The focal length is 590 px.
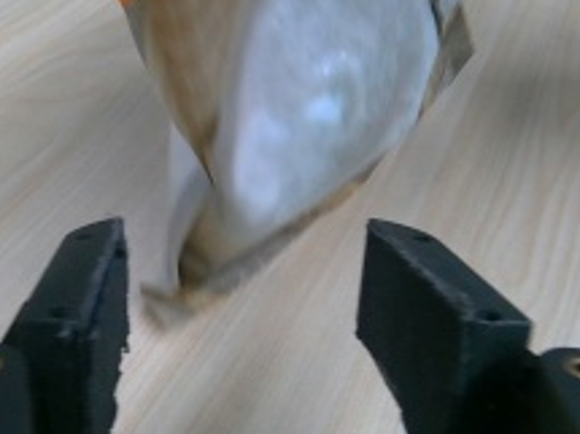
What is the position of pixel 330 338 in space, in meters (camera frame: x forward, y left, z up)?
(0.176, -0.011, -0.036)

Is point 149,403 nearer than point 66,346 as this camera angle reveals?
No

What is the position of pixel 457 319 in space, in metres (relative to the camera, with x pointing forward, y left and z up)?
(0.076, -0.020, -0.013)

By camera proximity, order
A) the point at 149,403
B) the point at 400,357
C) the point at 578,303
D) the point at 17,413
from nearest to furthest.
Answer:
the point at 17,413 < the point at 400,357 < the point at 149,403 < the point at 578,303

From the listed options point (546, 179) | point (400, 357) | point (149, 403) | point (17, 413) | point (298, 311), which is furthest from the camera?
point (546, 179)

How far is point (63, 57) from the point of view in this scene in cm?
22.7

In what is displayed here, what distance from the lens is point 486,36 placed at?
307 mm

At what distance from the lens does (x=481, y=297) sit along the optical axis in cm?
7.9

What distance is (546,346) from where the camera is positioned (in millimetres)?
193

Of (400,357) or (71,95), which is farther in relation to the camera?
(71,95)

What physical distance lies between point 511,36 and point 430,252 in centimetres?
25.5

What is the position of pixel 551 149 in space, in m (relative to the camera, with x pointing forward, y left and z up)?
(0.259, -0.105, 0.027)

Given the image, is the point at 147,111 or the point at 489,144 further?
the point at 489,144

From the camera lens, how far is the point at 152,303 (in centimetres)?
16.7

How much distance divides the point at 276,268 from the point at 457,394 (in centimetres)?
11.4

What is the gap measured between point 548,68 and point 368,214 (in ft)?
0.478

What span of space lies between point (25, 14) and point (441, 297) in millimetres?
230

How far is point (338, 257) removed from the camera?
0.196 meters

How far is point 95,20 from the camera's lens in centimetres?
24.8

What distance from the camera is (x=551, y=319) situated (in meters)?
0.201

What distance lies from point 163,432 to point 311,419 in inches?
1.57

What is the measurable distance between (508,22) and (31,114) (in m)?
0.242

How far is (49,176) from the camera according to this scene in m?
0.187
